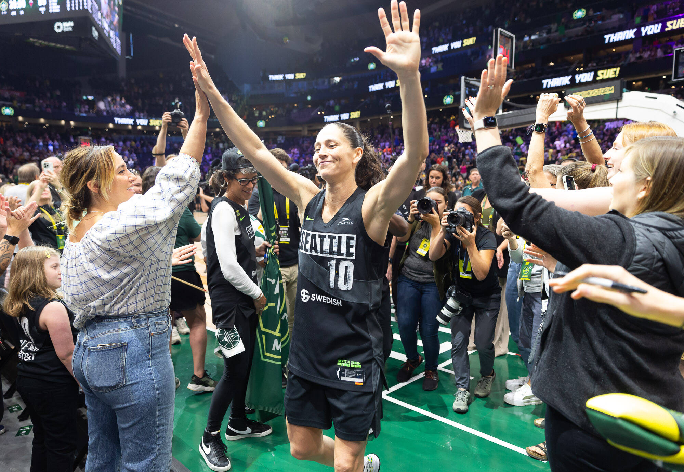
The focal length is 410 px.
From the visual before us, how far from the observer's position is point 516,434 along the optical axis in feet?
10.0

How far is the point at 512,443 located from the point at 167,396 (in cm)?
246

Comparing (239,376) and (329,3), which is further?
(329,3)

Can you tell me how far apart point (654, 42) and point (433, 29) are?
40.9ft

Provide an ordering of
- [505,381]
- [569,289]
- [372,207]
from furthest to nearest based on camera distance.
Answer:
[505,381] > [372,207] > [569,289]

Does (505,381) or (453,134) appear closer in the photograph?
(505,381)

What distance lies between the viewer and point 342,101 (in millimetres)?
30172

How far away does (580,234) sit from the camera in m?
1.11

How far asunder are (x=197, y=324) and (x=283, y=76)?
31974 millimetres

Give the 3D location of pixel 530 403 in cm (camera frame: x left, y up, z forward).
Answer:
(-161, -143, 349)

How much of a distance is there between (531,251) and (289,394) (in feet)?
4.20

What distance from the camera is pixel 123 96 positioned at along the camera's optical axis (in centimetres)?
2922

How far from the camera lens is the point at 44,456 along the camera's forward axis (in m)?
2.29

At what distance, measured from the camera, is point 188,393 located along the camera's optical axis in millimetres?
3693

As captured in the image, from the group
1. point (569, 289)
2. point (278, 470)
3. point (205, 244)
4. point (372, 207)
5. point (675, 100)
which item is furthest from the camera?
point (675, 100)

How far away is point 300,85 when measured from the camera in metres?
31.7

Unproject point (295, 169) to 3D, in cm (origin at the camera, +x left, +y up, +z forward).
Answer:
(61, 87, 537)

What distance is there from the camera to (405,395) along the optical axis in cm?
370

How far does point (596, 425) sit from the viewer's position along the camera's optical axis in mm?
961

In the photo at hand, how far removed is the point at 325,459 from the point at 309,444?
21 cm

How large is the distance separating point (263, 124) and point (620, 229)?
3282 centimetres

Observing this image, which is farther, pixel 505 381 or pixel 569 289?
pixel 505 381

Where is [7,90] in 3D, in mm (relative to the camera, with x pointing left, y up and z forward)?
(19395, 8434, 23719)
